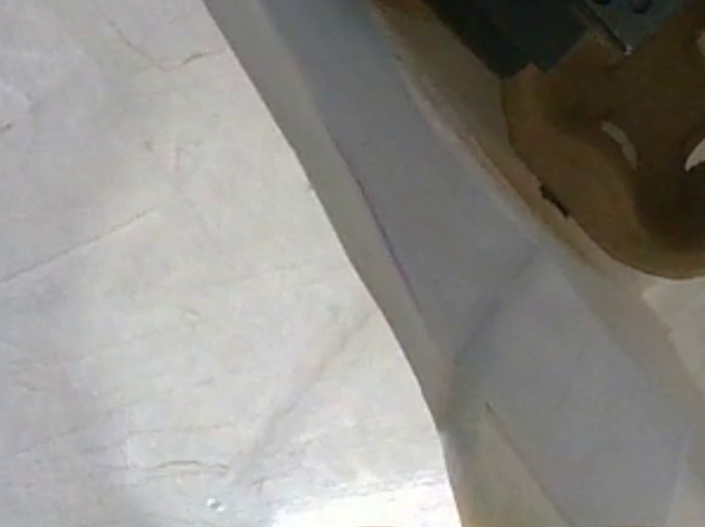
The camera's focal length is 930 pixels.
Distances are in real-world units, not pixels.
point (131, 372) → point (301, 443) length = 2.7 inches
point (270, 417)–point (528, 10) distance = 9.5 inches
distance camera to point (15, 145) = 13.8 inches
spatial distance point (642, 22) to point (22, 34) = 10.9 inches
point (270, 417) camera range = 14.0 inches
